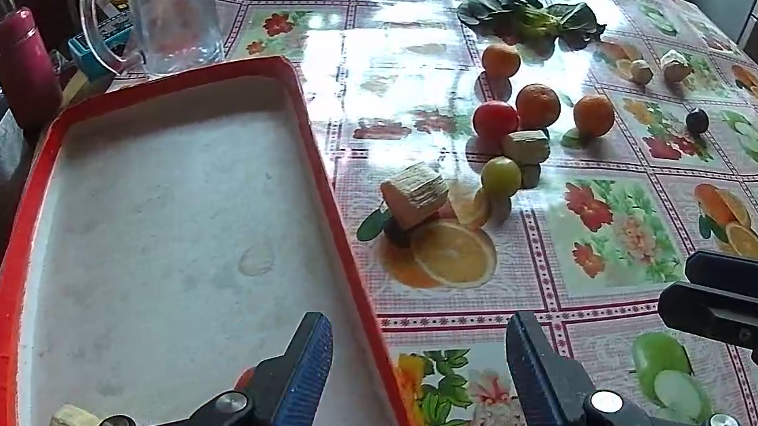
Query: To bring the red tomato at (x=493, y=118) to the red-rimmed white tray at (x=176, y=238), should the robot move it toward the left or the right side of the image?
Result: left
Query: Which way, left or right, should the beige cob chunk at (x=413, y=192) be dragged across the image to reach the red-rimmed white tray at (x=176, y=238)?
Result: left
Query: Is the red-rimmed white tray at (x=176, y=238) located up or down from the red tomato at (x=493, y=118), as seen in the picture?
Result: down
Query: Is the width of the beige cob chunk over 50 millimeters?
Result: no
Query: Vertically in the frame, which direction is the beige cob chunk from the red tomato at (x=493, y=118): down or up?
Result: down
